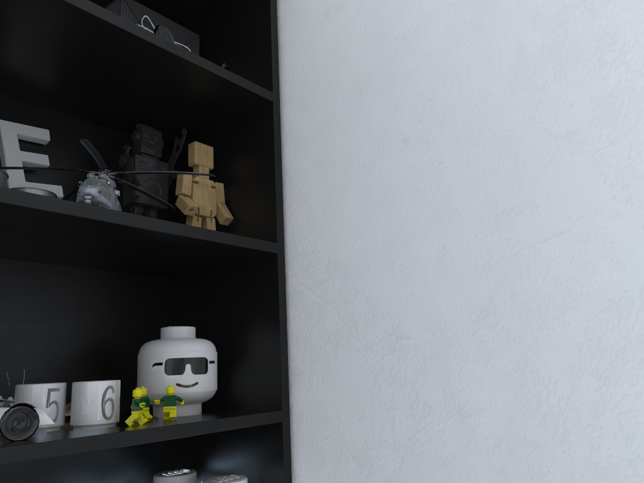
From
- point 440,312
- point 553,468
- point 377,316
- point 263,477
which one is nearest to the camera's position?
point 553,468

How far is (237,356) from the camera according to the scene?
1.07 m

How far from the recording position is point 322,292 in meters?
0.99

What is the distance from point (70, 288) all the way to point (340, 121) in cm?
60

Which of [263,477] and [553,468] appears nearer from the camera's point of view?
[553,468]

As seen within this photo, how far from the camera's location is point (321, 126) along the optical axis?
1049mm

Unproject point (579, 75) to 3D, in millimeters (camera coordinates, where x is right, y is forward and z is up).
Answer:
(352, 762, 233)

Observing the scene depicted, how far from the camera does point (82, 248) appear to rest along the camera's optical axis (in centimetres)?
93

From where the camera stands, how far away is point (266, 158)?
1.09 m

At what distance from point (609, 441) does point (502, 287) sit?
0.76ft

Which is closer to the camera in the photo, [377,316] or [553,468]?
[553,468]

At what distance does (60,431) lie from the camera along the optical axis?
2.55ft

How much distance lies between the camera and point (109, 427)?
807 millimetres

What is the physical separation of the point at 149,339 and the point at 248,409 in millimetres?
291

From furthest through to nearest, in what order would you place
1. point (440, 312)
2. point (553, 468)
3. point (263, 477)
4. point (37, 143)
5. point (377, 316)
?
point (37, 143)
point (263, 477)
point (377, 316)
point (440, 312)
point (553, 468)

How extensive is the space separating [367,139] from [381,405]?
1.47 feet

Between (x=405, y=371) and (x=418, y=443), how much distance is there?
0.35ft

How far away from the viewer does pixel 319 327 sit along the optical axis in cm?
99

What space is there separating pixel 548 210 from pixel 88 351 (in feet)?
2.80

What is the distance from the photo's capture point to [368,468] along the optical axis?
885 millimetres

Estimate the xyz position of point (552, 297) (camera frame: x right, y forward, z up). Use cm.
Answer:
(31, 74, -7)

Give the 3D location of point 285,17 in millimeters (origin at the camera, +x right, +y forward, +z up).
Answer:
(-75, 1153, 473)

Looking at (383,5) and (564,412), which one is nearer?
(564,412)
